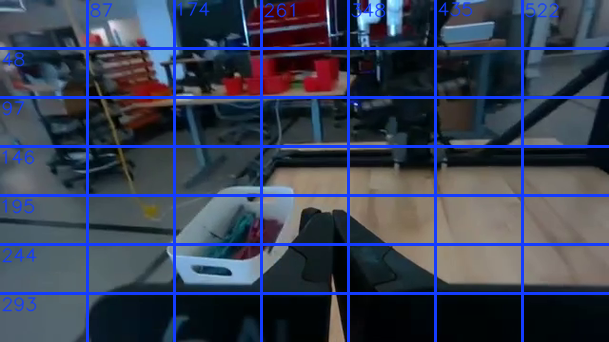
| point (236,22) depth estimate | 4.19 metres |
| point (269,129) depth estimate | 3.85 metres |
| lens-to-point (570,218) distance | 0.51 metres |
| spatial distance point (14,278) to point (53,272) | 0.23 metres |
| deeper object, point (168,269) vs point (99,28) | point (99,28) |
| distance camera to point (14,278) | 1.92 metres |
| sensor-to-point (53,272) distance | 1.93 metres |
